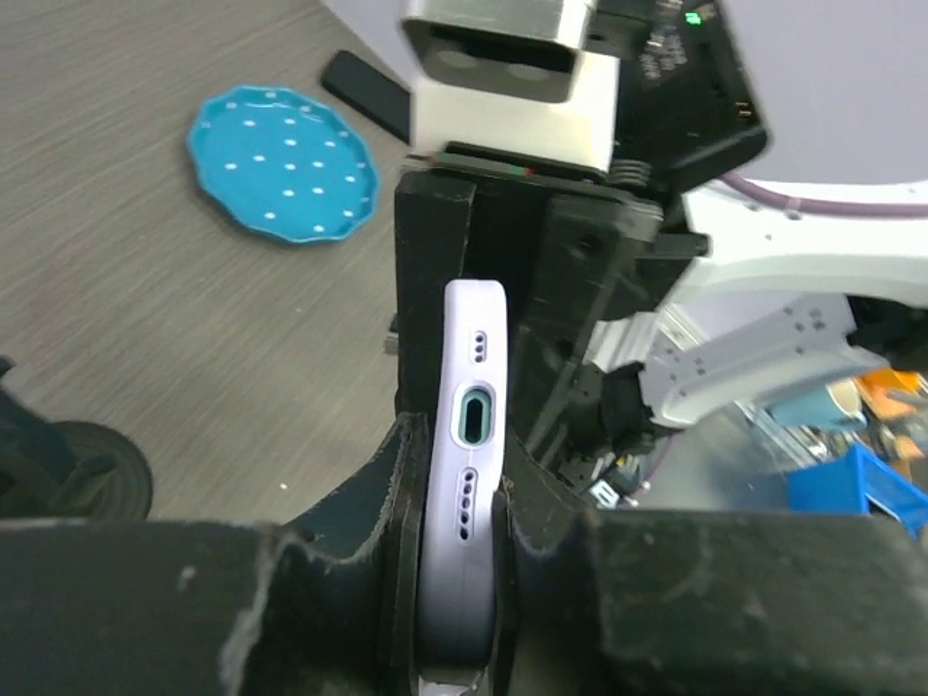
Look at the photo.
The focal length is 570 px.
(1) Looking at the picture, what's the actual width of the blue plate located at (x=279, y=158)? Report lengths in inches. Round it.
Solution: 8 in
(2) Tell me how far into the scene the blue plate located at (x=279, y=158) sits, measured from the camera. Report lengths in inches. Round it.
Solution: 24 in
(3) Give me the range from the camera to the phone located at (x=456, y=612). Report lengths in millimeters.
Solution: 84 mm
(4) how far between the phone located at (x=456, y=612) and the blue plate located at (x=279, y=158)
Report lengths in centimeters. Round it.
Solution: 61 cm
